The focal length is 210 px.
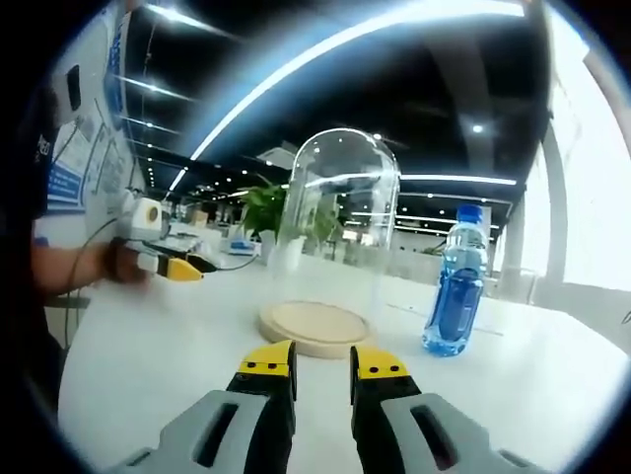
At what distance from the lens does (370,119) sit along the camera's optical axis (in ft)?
8.985

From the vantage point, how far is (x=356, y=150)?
23.0cm

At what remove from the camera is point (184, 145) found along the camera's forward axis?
3642mm

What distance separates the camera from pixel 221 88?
7.052ft

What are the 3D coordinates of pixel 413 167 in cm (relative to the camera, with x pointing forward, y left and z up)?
(369.1, -176.3, 150.2)

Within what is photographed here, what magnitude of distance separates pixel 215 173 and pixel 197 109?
86.59 inches

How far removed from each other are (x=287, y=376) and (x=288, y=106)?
134.72 inches

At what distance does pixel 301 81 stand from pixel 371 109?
1.068m

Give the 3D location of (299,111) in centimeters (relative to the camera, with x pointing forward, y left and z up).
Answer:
(277.0, 40.1, 205.6)

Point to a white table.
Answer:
(148, 365)

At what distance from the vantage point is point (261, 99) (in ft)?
8.244

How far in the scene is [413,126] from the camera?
2633 mm

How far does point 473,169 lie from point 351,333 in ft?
14.175

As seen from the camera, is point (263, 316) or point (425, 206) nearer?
point (263, 316)

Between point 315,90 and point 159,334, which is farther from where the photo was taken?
point 315,90

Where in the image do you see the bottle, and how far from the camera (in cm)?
(455, 286), 22.6 cm

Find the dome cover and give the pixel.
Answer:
(337, 222)

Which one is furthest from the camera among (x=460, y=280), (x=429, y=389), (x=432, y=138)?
(x=432, y=138)

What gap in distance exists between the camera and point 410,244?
4.787 metres

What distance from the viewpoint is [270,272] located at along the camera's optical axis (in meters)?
0.654
